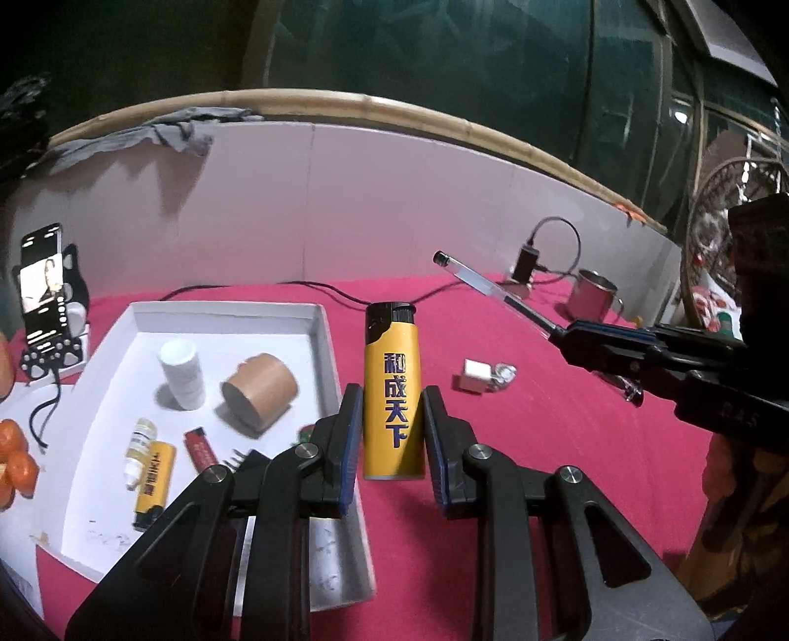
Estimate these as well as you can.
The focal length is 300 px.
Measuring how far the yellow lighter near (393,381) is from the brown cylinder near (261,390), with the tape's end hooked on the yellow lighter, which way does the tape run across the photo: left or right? left
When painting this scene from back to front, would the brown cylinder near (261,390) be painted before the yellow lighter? yes
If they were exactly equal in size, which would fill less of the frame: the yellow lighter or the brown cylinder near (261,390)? the brown cylinder
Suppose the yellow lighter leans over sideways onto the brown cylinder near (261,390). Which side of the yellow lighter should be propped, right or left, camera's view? left
